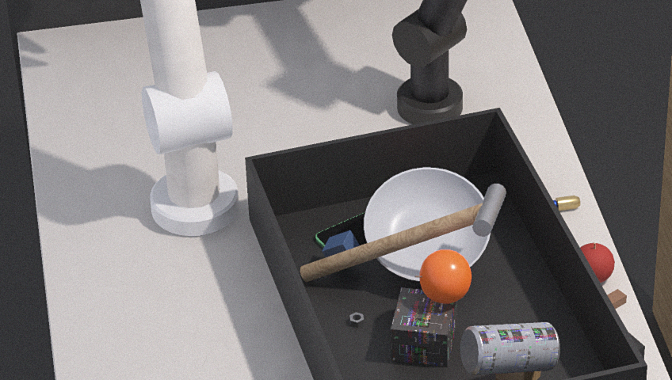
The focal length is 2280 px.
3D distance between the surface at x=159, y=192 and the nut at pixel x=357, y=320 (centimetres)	41
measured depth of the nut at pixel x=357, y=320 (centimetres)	327
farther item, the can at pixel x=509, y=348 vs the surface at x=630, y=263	surface at x=630, y=263
